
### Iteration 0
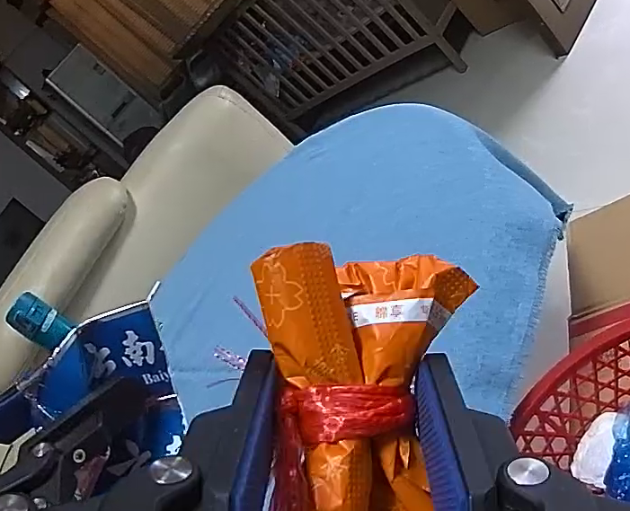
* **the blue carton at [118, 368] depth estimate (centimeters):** 19.8
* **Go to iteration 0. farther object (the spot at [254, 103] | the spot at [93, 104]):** spot at [93, 104]
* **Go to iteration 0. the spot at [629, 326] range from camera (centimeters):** 31.4

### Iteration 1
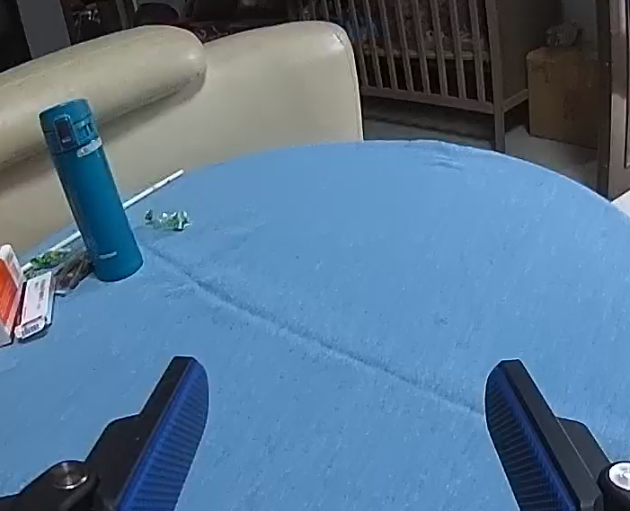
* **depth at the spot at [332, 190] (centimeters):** 76.1
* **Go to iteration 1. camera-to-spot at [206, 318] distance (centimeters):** 55.9
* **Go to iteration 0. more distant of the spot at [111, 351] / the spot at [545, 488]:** spot at [111, 351]
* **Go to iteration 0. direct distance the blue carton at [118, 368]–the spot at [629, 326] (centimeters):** 30.0
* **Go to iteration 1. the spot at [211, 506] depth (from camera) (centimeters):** 36.2
